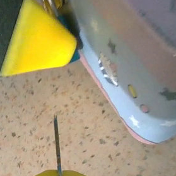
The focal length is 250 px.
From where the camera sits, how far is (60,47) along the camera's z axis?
116 millimetres

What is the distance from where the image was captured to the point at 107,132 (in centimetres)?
17.3

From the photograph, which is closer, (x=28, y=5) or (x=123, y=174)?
(x=28, y=5)

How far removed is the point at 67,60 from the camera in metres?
0.12

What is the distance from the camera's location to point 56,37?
0.366 ft

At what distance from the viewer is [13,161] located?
183 millimetres

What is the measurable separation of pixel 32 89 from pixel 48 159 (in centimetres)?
5.9

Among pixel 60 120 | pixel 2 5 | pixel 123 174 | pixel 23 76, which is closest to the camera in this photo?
pixel 2 5

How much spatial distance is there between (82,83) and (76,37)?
0.195 feet

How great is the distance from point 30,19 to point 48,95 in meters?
0.10

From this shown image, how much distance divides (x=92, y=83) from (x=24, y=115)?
0.06 meters

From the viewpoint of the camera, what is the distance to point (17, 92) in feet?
0.67

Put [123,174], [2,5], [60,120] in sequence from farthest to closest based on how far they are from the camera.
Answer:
[60,120], [123,174], [2,5]

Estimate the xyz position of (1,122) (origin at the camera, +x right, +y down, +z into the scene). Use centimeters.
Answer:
(-7.2, 2.8, 19.8)

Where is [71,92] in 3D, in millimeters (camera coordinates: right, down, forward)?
(-13, 3, 190)

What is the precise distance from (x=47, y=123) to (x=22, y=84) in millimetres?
43

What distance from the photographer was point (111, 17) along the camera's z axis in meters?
0.09

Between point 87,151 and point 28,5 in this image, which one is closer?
point 28,5

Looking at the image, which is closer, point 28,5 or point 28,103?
point 28,5

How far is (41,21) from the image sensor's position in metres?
0.10

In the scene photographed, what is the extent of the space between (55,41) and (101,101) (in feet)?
0.26

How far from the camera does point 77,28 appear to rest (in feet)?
0.42

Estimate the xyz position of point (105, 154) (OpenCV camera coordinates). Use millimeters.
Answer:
(12, 45, 168)
